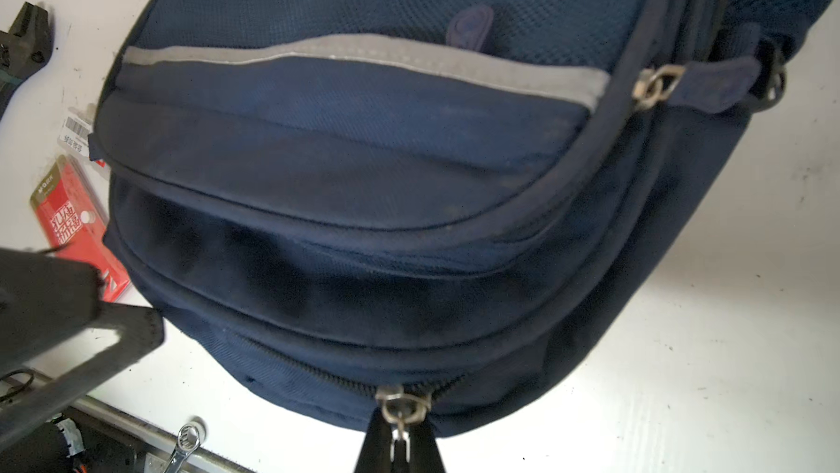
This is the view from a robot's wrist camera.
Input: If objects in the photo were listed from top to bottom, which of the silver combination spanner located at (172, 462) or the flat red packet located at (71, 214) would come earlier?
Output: the flat red packet
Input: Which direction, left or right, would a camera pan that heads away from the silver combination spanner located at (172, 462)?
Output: right
